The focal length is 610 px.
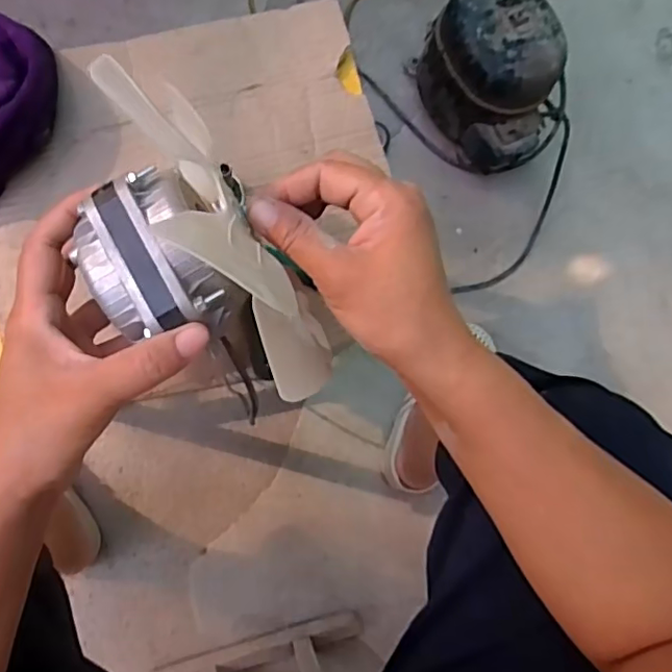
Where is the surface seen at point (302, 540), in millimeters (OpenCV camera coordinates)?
(-50, 283, 838)

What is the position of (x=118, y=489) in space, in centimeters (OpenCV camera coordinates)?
(-30.4, 21.3, 80.2)

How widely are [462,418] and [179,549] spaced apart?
0.613 meters

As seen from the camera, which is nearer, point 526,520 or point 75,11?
point 526,520

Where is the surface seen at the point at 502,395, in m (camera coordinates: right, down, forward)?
(0.080, 0.030, 0.316)

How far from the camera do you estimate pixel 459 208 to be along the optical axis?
0.962 metres

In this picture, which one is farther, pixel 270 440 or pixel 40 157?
pixel 270 440

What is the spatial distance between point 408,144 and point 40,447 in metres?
0.814

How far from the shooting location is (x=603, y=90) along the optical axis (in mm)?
1012

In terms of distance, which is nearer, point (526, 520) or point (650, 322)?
point (526, 520)

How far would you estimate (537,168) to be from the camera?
942mm

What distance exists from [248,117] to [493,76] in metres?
0.469

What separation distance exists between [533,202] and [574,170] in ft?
0.281

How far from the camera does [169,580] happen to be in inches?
31.16

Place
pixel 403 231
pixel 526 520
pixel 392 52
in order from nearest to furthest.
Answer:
1. pixel 403 231
2. pixel 526 520
3. pixel 392 52

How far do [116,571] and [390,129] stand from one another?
75.4 cm

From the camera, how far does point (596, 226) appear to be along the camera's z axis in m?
0.972

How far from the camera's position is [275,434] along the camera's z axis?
0.853 meters

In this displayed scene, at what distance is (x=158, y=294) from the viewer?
0.271 m

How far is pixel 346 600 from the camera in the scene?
0.834 meters

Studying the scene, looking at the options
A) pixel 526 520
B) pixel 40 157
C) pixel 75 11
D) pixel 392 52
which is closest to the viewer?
pixel 526 520

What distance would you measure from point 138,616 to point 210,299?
66.8cm

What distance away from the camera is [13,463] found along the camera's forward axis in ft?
0.850
